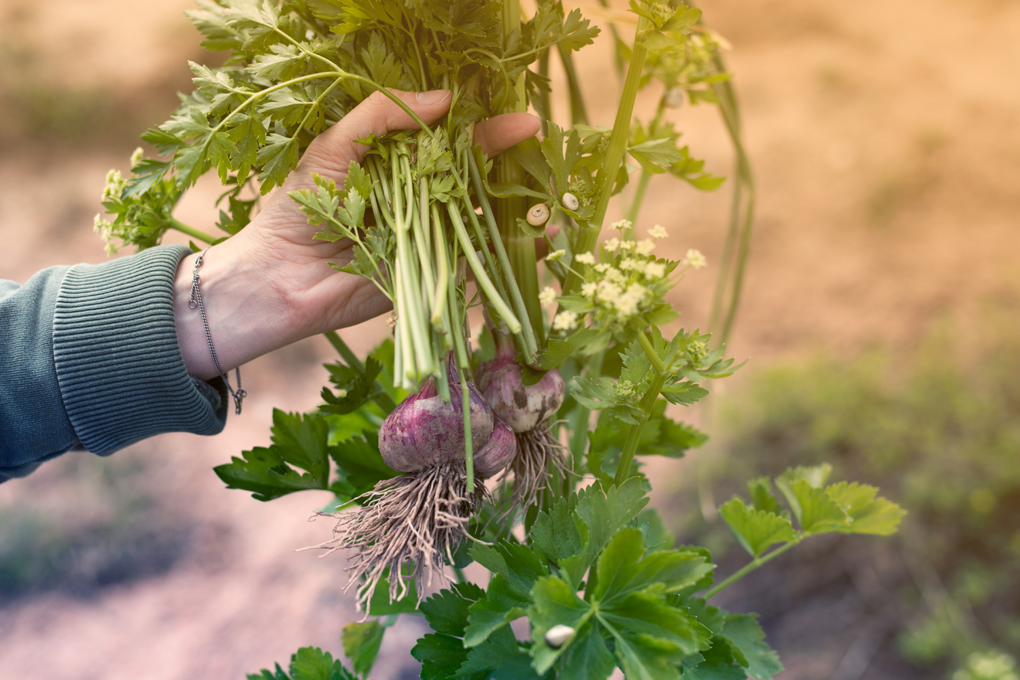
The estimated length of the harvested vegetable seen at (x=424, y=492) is 0.09 m.
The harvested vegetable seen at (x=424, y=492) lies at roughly 0.27 m from the camera.
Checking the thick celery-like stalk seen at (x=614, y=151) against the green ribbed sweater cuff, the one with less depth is the thick celery-like stalk.
